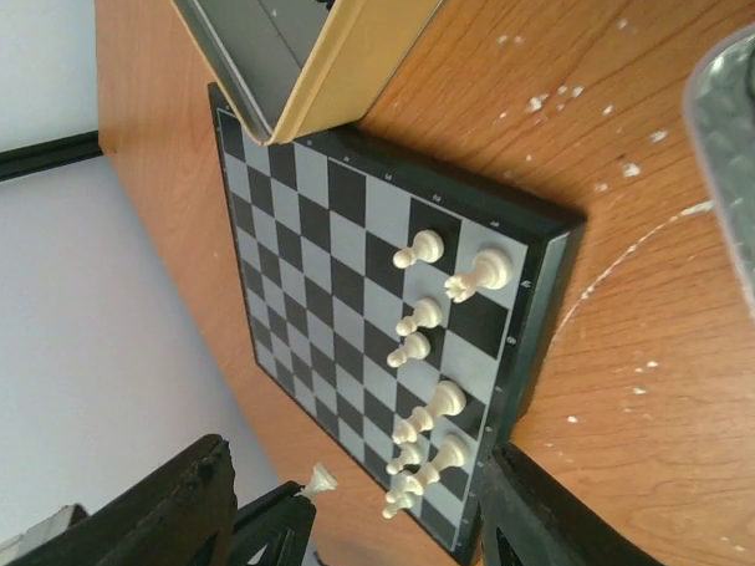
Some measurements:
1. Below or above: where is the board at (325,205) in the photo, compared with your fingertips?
above
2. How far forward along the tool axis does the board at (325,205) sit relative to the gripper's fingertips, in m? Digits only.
0.214
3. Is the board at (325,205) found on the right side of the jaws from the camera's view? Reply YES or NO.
NO
